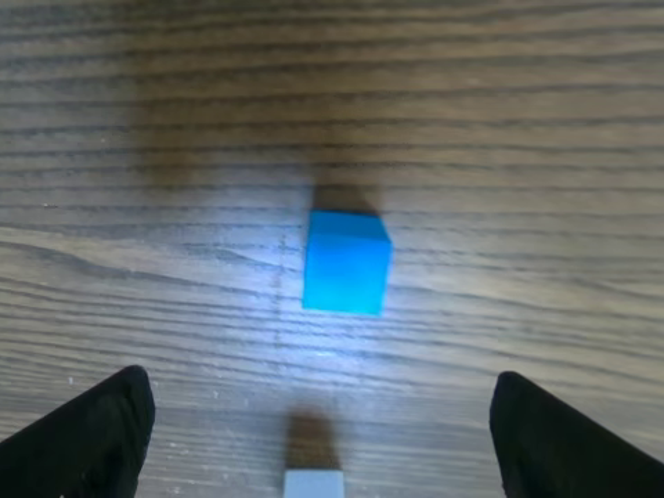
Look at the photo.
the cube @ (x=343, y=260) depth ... 14.1 centimeters
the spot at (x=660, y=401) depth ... 19.5 centimeters
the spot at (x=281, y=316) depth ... 17.4 centimeters
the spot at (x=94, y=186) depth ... 15.5 centimeters
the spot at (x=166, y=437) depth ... 19.1 centimeters
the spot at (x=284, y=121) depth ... 15.0 centimeters
